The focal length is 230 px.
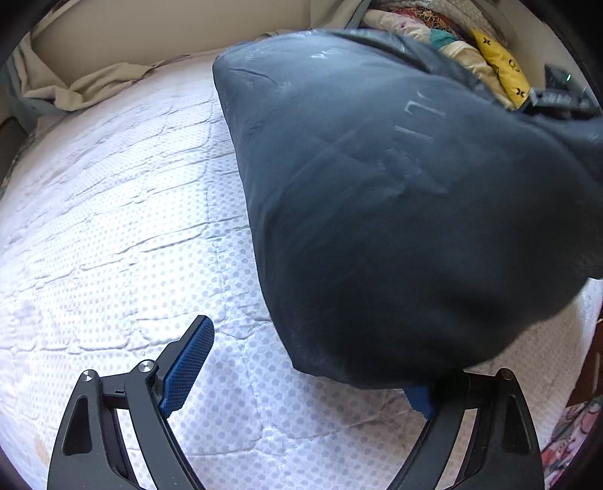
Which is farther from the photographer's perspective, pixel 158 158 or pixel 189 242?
pixel 158 158

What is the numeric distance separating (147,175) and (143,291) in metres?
0.133

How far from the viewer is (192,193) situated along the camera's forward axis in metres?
0.179

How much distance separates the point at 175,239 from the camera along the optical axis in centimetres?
15.6

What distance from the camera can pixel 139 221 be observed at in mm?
165

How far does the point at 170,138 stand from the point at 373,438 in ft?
1.129

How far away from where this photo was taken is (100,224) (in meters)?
0.163

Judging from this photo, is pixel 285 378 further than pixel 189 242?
No

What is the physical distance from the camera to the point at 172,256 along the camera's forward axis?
149 mm

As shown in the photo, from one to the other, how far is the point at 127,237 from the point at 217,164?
106 millimetres

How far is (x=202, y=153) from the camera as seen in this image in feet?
0.685

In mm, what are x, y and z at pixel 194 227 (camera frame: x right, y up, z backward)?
(-75, 21, -162)

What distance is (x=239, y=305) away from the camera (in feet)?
0.436

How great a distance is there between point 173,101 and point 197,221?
301 millimetres

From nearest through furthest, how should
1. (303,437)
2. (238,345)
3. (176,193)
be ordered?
1. (303,437)
2. (238,345)
3. (176,193)

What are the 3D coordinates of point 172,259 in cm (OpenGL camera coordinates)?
(-8.7, -0.2, -14.8)

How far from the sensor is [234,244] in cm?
15.5

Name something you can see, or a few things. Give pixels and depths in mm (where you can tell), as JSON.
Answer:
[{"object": "crumpled beige sheet", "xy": [75, 90]}, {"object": "white dotted mattress", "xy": [112, 225], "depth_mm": 161}, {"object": "dark padded jacket", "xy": [396, 211]}]
